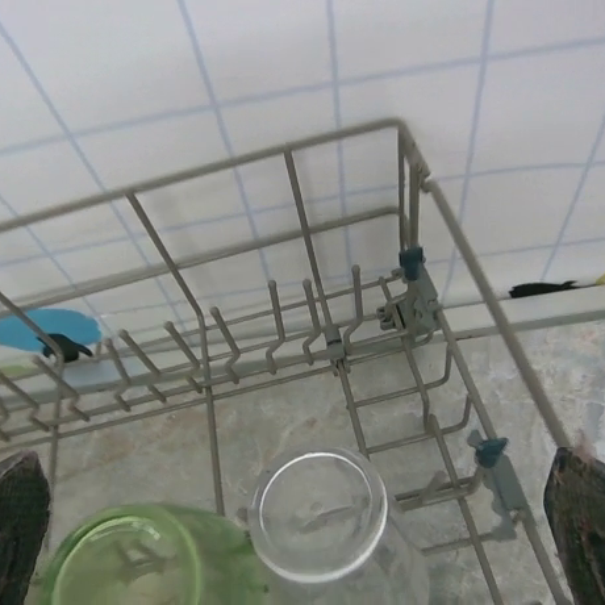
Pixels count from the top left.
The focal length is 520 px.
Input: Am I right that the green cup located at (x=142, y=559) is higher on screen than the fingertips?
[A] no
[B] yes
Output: [A]
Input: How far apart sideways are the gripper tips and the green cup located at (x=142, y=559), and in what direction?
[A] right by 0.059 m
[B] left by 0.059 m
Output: [B]
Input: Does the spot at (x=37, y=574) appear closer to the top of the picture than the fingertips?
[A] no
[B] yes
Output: [A]
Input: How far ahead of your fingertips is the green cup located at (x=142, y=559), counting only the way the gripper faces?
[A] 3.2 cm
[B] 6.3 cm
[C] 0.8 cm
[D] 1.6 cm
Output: [B]
